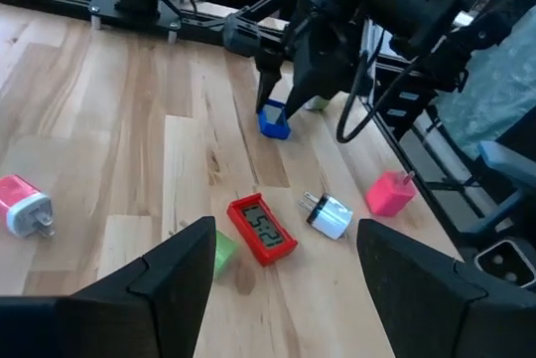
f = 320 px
The lateral shift required before the jaws line up with the white charger seen at 328,216 is 6 cm to the right.
From the lens, the red digital clock seen at 261,228 is about 29 cm away.
Along the gripper's pointing direction, the white charger seen at 328,216 lies ahead of the fingertips by 18 cm.
